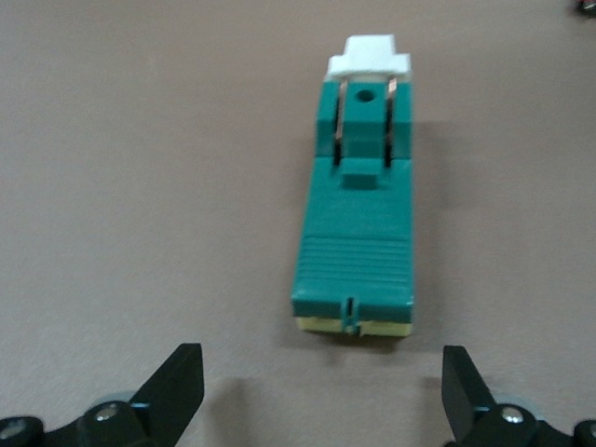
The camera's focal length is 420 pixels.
* **camera depth of the load switch seen at <359, 218>:** 6 in.
